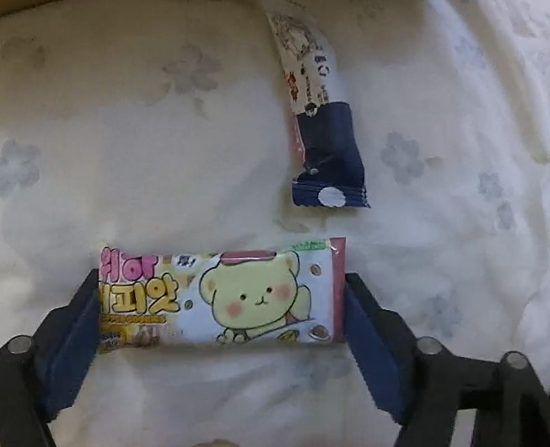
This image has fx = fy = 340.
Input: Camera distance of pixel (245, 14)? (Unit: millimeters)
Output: 124 millimeters
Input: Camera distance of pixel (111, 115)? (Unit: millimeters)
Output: 108 millimeters
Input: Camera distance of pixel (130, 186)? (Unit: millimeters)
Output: 109 millimeters
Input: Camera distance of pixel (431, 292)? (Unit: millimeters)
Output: 134 millimeters
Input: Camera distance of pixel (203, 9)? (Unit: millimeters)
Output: 119 millimeters
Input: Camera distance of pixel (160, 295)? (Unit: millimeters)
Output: 100 millimeters
